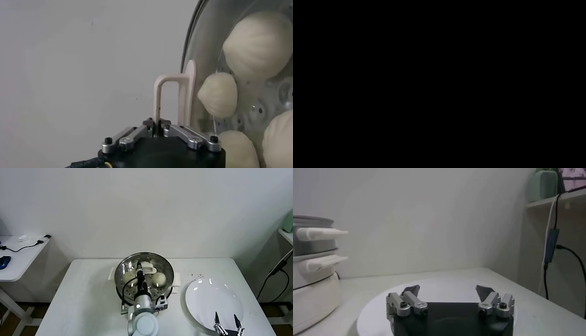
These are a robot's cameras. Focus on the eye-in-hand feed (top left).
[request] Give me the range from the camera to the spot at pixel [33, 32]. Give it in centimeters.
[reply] 47.5
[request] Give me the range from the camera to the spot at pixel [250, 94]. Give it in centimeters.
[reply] 23.2
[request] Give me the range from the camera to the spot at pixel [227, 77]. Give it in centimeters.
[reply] 25.3
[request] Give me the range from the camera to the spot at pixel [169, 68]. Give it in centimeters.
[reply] 48.6
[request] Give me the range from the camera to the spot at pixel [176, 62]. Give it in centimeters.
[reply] 48.1
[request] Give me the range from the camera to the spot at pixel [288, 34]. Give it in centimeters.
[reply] 18.2
